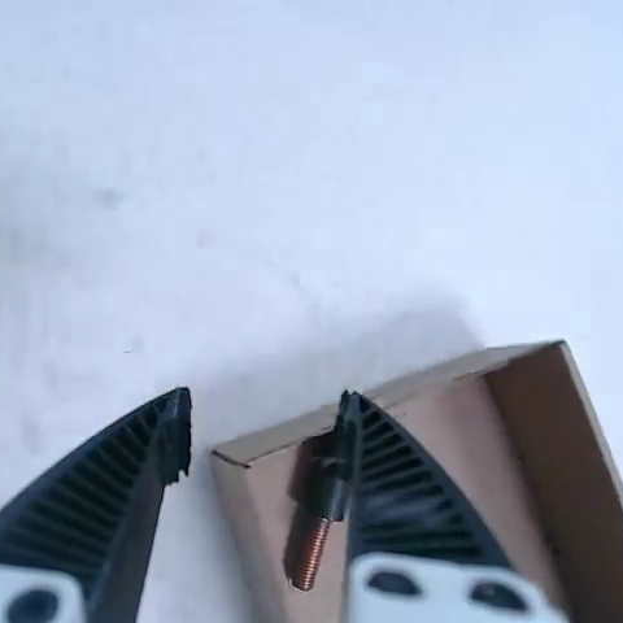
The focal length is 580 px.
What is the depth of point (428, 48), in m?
0.29
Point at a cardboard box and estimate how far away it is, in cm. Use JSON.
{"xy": [504, 415], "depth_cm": 27.9}
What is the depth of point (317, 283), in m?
0.27
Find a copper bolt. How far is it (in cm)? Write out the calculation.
Position in the image: (313, 545)
Opposite edges: (300, 590), (321, 519)
Size in pixels = √((321 − 300)² + (590 − 519)²) = 74 px
Real size ≈ 3.0 cm
Distance = focal length × real size / size in pixels = 580 × 3.0 / 74 = 23.5 cm
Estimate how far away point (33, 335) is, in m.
0.24
